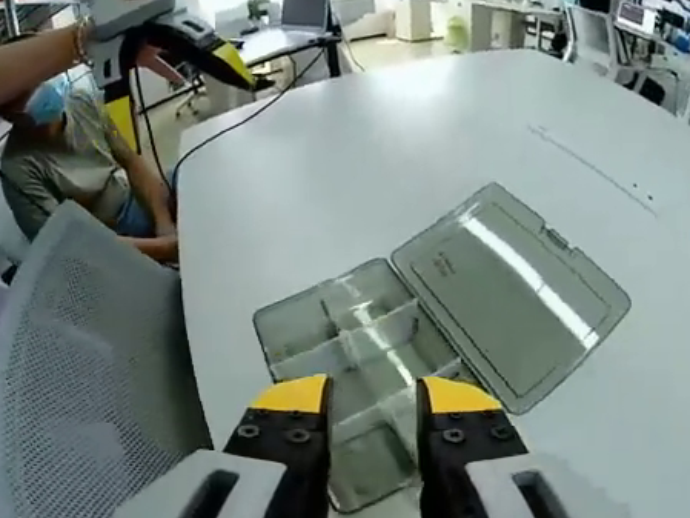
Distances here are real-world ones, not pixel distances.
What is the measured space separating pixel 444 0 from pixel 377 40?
4.211 ft

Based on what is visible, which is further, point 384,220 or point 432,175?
point 432,175

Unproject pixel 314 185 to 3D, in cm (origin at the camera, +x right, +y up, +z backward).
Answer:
(-4.2, 9.9, -42.7)

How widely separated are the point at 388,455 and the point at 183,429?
0.18 m

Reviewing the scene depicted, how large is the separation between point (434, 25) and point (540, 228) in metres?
5.04

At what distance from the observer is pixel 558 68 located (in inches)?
29.14

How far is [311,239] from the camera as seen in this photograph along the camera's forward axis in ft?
1.18

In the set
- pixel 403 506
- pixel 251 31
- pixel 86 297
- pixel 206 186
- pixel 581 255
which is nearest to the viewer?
pixel 403 506

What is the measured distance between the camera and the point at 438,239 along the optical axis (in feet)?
0.88

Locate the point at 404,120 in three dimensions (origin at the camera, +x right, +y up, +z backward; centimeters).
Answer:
(10.5, 24.4, -53.0)

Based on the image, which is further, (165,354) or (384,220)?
(384,220)

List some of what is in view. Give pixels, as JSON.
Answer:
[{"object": "grey mesh chair", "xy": [77, 368]}, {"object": "clear grey compartment box", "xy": [309, 322]}, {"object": "masked person", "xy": [77, 152]}]

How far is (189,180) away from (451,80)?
24.35 inches

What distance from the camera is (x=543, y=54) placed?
863 mm

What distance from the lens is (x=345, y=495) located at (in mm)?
182

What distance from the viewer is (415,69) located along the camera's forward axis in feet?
2.43

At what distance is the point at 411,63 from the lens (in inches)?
31.09

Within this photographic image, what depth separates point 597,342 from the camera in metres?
0.17
